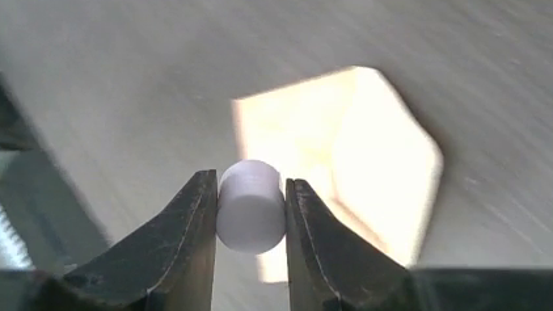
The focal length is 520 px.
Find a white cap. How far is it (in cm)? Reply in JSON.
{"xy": [250, 202], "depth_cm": 13.8}
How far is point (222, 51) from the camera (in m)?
0.475
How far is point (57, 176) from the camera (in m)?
0.559
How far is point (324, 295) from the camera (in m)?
0.065
